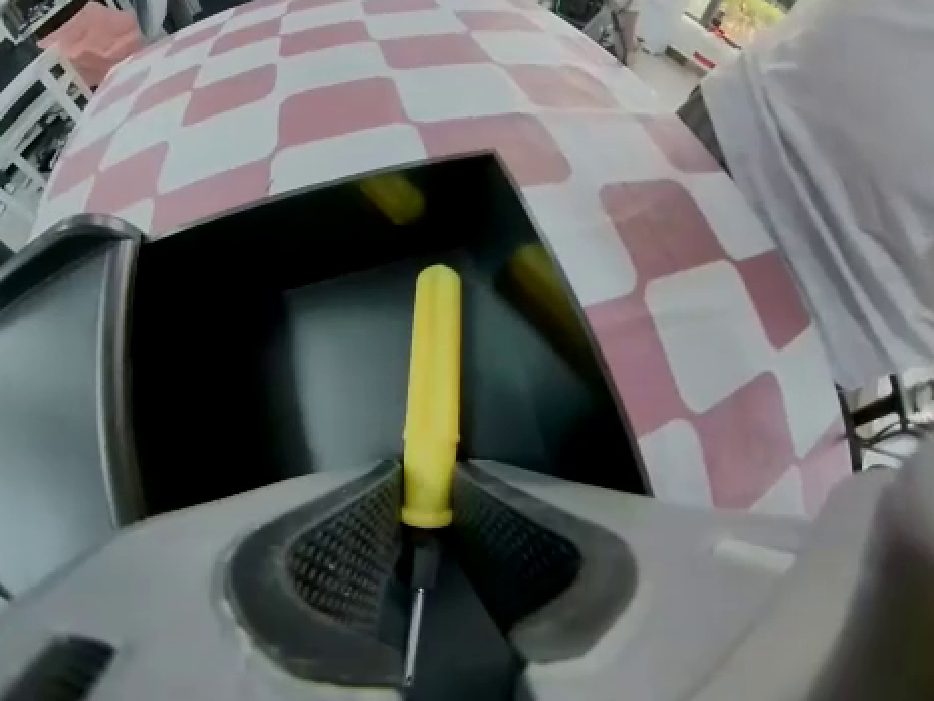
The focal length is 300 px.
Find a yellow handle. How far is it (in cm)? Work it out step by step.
Pixel: (430, 338)
Opposite edges: (408, 396), (458, 399)
Span in pixels = √((458 - 408)² + (399 - 396)²) = 50 px
Actual span ≈ 1.8 cm
Distance = focal length · actual span / span in pixels = 300 · 1.8 / 50 = 10.8 cm
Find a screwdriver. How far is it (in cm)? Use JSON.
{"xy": [430, 410], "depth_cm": 10.4}
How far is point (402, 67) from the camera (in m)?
0.207
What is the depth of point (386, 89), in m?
0.196
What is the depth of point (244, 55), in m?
0.231
